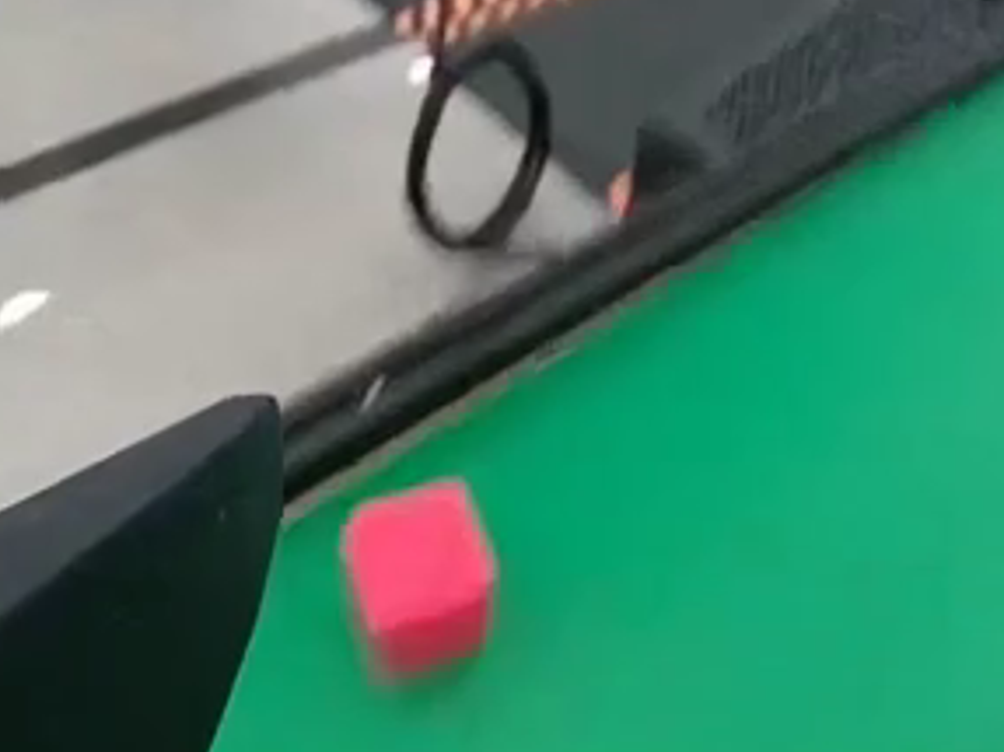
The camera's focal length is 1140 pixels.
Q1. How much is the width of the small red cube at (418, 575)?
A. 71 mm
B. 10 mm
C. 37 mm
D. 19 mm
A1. C

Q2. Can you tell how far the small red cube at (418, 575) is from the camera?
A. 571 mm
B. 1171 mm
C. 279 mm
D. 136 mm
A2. C

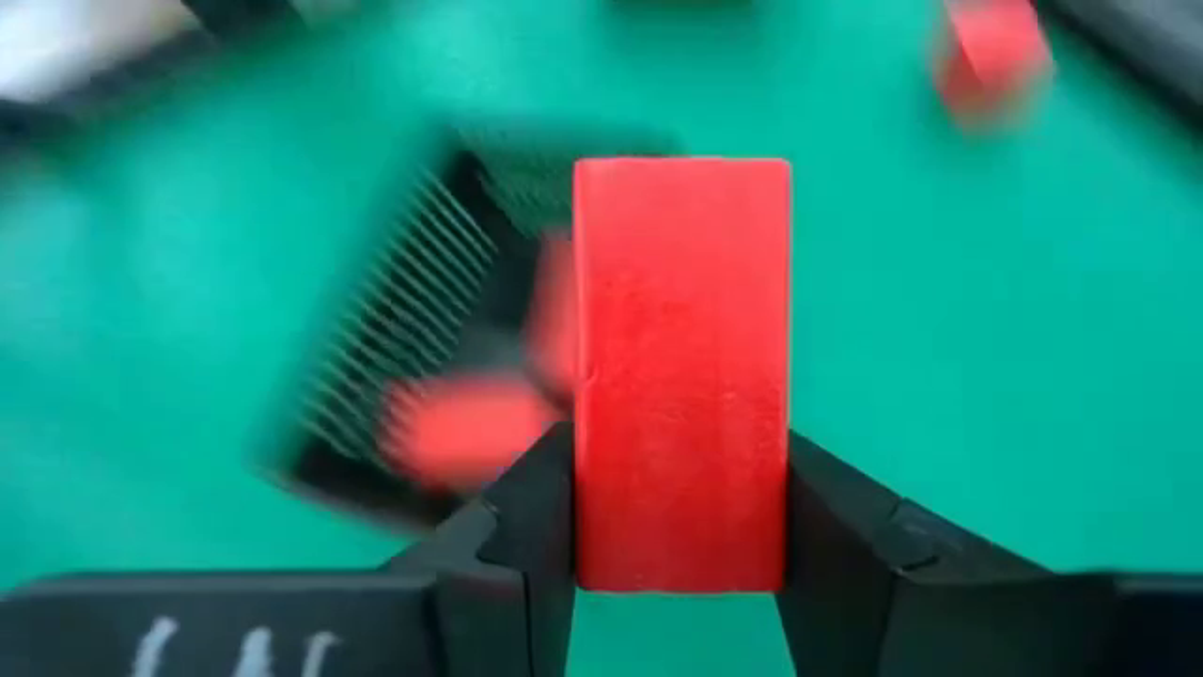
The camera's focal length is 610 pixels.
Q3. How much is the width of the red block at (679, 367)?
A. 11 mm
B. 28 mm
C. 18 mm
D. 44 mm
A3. B

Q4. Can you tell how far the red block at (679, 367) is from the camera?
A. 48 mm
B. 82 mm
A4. B

